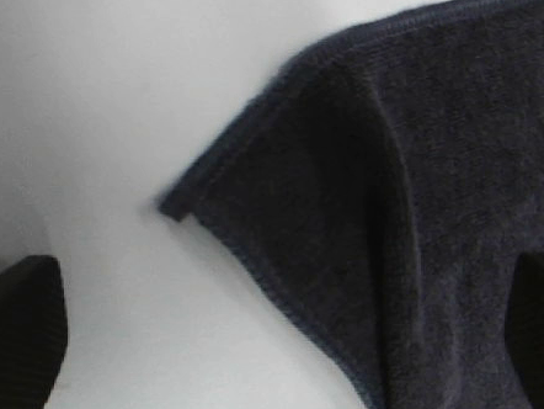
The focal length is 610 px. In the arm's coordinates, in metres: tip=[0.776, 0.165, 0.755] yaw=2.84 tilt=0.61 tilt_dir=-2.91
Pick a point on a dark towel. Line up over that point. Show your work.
Dark towel: at (442, 141)
Going straight down, the gripper lands at: (222, 264)
Gap right in the picture ~ 0.072 m
Gap up in the picture ~ 0.028 m
Picture right, in the arm's axes = (cos(yaw), sin(yaw)) = (cos(2.84), sin(2.84)) = (-0.955, 0.297)
Picture up, in the arm's axes = (-sin(yaw), cos(yaw)) = (-0.297, -0.955)
Move = gap right * picture right + gap up * picture up = 0.072 * (-0.955, 0.297) + 0.028 * (-0.297, -0.955) = (-0.077, -0.005) m
Target = tip + move = (0.776, 0.165) + (-0.077, -0.005) = (0.699, 0.160) m
Distance to move = sqrt((-0.077)**2 + (-0.005)**2) = 0.077 m
Lined up before moving (within 0.02 m)? 0.077 >= 0.02, so no
